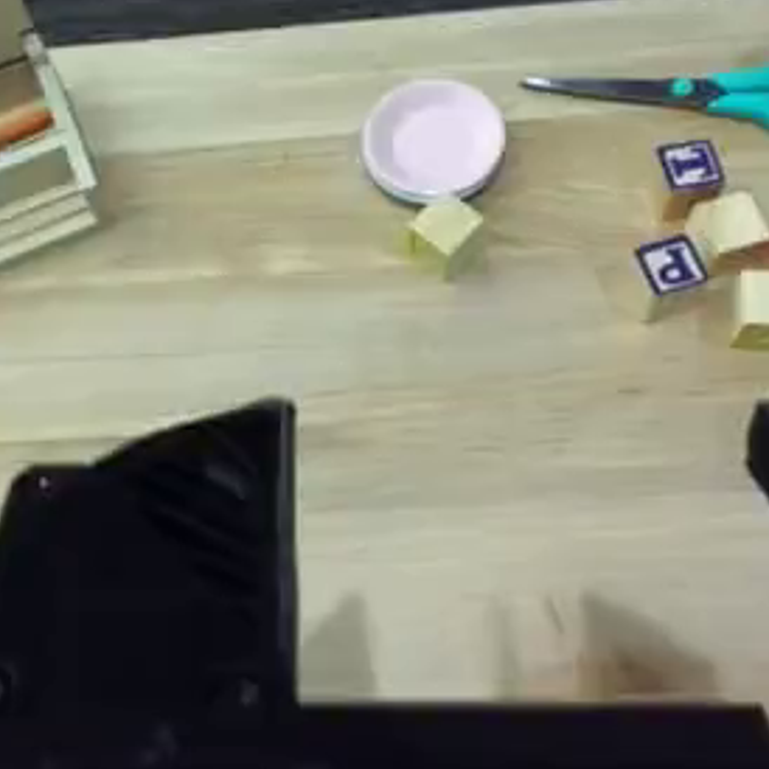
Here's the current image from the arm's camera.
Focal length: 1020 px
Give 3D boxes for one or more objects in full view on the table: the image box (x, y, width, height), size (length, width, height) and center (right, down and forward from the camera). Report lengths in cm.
1. wooden letter block: [626, 233, 81, 87], [3.3, 3.2, 3.1], [14.5, -5.3, 54.5] cm
2. wooden letter block: [404, 196, 79, 82], [3.6, 3.3, 3.3], [3.2, -7.6, 55.8] cm
3. wooden letter block: [657, 140, 67, 82], [3.1, 3.1, 3.2], [16.3, -10.8, 56.8] cm
4. pink bowl: [362, 79, 143, 126], [8.2, 7.8, 1.7], [2.7, -13.8, 59.4] cm

